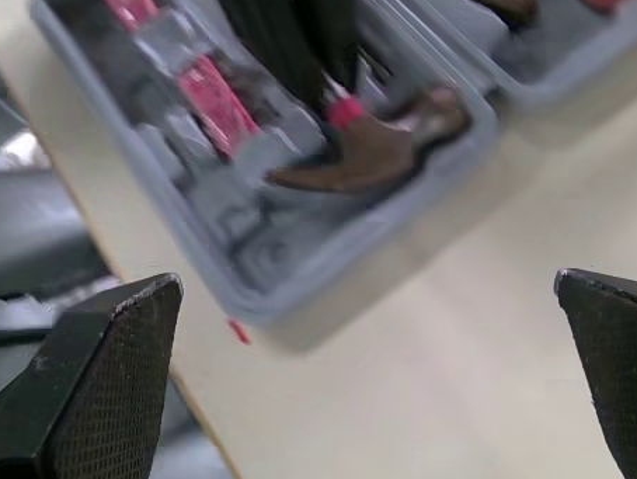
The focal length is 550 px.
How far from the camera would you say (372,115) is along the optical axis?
0.199 m

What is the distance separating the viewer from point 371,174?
19.5cm

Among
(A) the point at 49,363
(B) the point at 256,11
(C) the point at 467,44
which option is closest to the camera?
(A) the point at 49,363

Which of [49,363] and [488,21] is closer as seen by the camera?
[49,363]

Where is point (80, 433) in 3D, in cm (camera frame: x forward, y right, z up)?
(6.1, -2.6, -2.1)

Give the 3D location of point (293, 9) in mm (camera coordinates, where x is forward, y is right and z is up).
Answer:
(177, -8, 74)

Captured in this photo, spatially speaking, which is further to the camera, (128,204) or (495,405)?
(128,204)

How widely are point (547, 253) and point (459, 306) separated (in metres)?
0.035

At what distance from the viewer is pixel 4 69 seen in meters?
0.265

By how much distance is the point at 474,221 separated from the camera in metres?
0.196

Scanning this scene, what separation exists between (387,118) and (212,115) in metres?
0.070

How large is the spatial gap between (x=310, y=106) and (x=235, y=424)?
116 mm

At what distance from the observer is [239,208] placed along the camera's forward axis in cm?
21.3

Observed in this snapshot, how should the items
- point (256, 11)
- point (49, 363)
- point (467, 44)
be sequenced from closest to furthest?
point (49, 363) < point (256, 11) < point (467, 44)

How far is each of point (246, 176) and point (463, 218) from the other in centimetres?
8.2

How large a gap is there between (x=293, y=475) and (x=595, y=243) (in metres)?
0.129

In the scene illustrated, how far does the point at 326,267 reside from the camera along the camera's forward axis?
0.191 meters

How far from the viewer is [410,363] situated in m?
0.188

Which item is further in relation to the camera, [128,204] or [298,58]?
[128,204]

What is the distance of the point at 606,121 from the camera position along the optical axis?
19.6 centimetres

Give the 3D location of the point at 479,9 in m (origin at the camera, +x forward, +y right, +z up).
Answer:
(0.209, 0.061, 0.088)

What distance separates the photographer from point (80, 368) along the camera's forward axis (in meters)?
0.064

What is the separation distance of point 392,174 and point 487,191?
0.117 feet
